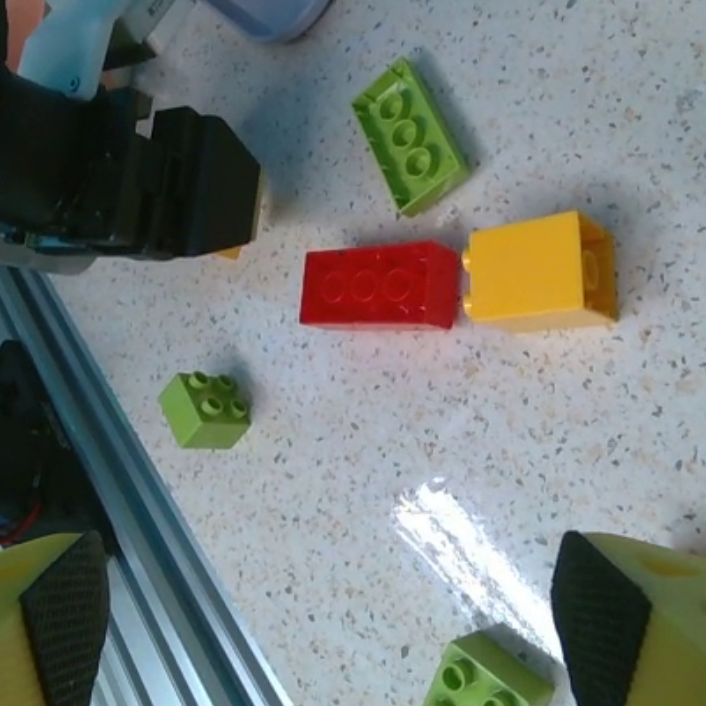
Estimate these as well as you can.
(1) depth from camera for the yellow lego at 541,272
Answer in mm.
Solution: By my estimate, the yellow lego at 541,272 is 218 mm from the camera.
(2) How far is the red lego at 379,284 in front of your fingers, counting only the gripper's forward direction in mm?
Solution: Measured along the approach axis, the fingertips are short of the red lego at 379,284 by 180 mm.
(3) How far does the red lego at 379,284 sit to either side of the jaws in mm?
Solution: The arm's lateral step to align the jaws with the red lego at 379,284 is 21 mm to the right.
(4) Lateral shift needed to align the end effector with the yellow lego at 541,272 in mm?
Solution: The off-center distance of the yellow lego at 541,272 from the gripper centerline is 68 mm to the right.
